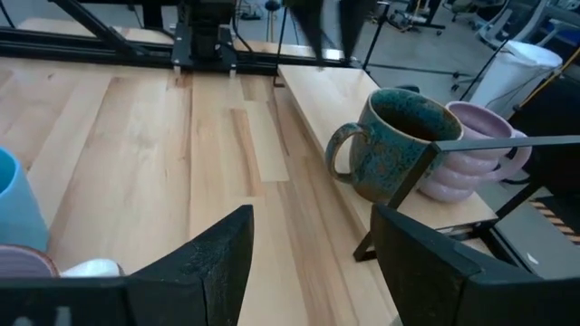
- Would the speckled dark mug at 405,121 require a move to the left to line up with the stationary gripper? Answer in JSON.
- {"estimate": true}
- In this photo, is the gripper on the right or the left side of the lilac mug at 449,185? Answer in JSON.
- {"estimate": "left"}
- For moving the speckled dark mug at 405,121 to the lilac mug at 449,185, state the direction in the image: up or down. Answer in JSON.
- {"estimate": "down"}
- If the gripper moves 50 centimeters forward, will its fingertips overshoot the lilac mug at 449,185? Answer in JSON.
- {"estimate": true}
